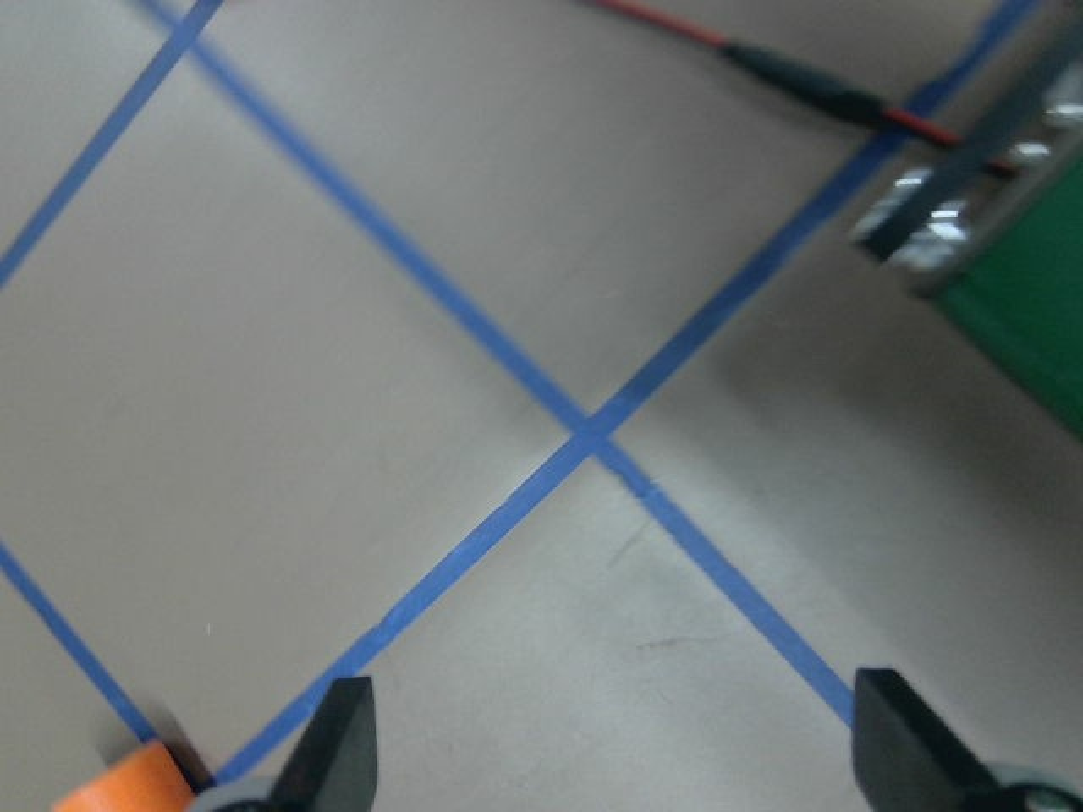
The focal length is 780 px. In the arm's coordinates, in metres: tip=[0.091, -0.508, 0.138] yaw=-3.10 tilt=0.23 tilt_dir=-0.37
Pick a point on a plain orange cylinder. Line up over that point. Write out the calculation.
Plain orange cylinder: pixel (144, 782)
Going straight down, the gripper lands at: (661, 547)
Offset right in the picture: about -0.224 m
Offset up in the picture: about -0.105 m
Picture right, in the arm's axes = (cos(yaw), sin(yaw)) = (cos(-3.10), sin(-3.10)) = (-0.999, -0.042)
Picture up, in the arm's axes = (-sin(yaw), cos(yaw)) = (0.042, -0.999)
Move = offset right * picture right + offset up * picture up = -0.224 * (-0.999, -0.042) + (-0.105) * (0.042, -0.999) = (0.219, 0.114) m
Target = tip + move = (0.091, -0.508) + (0.219, 0.114) = (0.310, -0.394) m
Distance to move = sqrt(0.219^2 + 0.114^2) = 0.247 m
Lined up before the move (within 0.02 m)? 0.247 >= 0.02, so no
